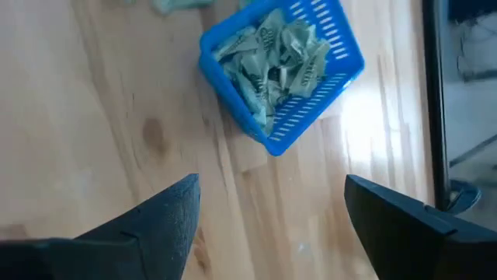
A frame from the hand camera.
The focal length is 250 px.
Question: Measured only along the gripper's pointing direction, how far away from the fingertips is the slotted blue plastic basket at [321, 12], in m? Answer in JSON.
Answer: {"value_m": 0.186}

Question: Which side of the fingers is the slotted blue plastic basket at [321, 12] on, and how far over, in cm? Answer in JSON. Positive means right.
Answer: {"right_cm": 5.7}

